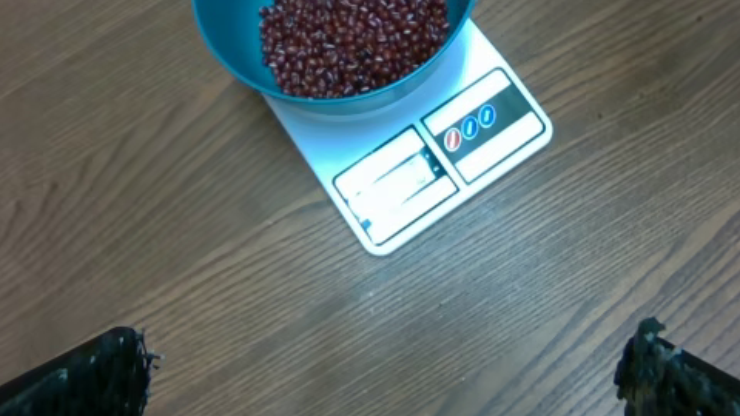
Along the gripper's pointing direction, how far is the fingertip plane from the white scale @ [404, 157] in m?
0.243 metres
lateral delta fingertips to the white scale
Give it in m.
0.010 metres right
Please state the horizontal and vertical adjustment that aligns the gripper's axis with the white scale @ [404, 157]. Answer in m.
0.010 metres right; 0.065 metres down
